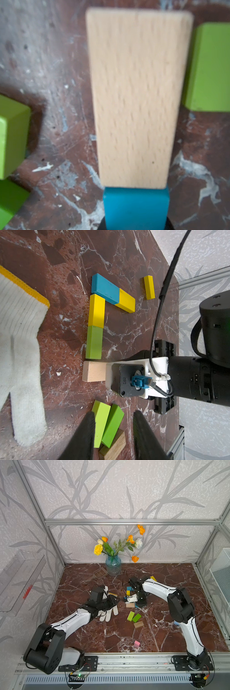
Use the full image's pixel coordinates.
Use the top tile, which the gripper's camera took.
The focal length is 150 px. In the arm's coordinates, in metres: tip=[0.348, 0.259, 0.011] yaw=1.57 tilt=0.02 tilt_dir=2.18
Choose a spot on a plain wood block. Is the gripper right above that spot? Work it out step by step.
Plain wood block: at (138, 97)
Spot straight below the gripper: (135, 222)
Offset right in the picture ≈ 0.000 m
Offset up in the picture ≈ 0.076 m
Picture right, in the arm's axes = (cos(yaw), sin(yaw)) = (cos(1.57), sin(1.57)) = (0.001, 1.000)
Picture up, in the arm's axes = (-sin(yaw), cos(yaw)) = (-1.000, 0.001)
Move = offset right × picture right + offset up × picture up = 0.000 × (0.001, 1.000) + 0.076 × (-1.000, 0.001) = (-0.076, 0.000) m
New position = tip + move = (0.348, 0.259) + (-0.076, 0.000) = (0.272, 0.259) m
Distance to move = √((-0.076)² + 0.000²) = 0.076 m
Lined up (within 0.02 m)? 0.076 ≥ 0.02, so no
